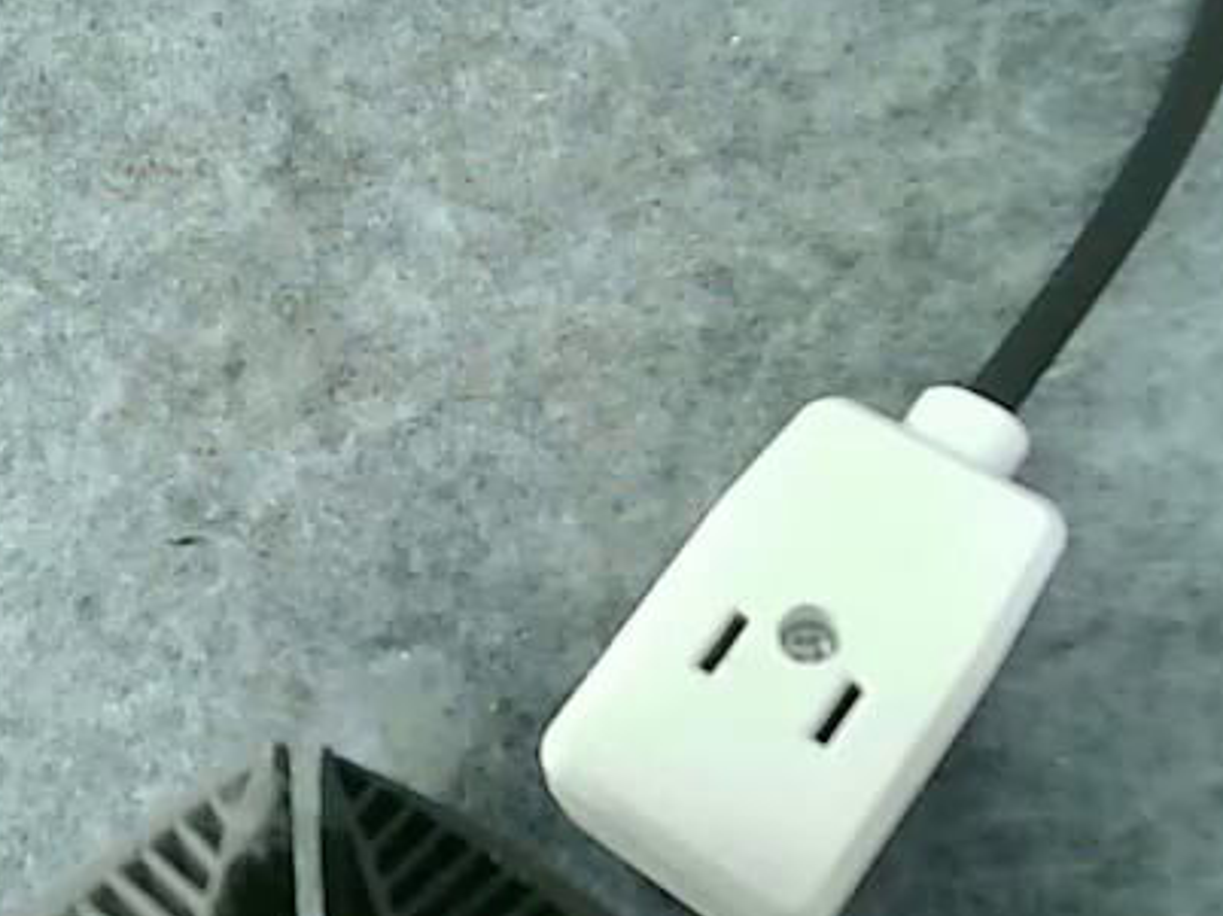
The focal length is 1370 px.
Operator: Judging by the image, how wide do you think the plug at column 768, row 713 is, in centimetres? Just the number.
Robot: 2.9
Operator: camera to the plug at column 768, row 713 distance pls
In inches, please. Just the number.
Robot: 4.9
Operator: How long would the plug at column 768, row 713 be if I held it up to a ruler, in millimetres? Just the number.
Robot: 57
